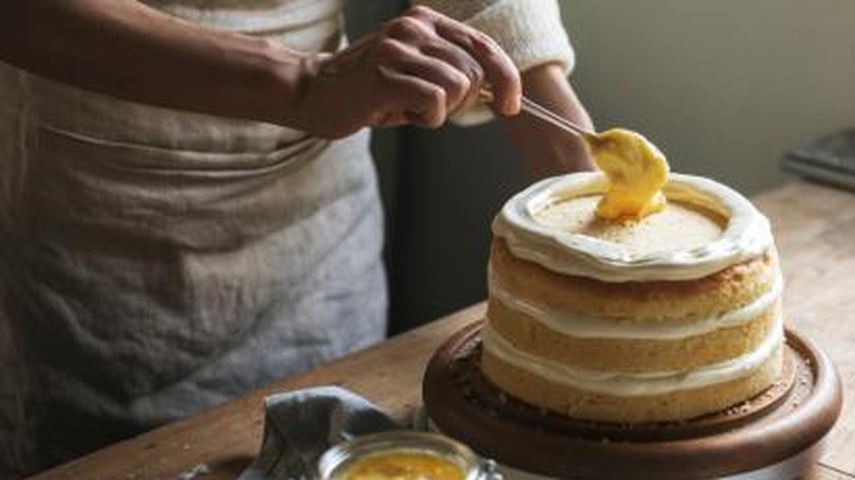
the cake frosting swirl at pixel 620,256 actual length: 0.6ft
range to the metal spoon: 5.5ft
the layered cake width estimate: 0.6ft
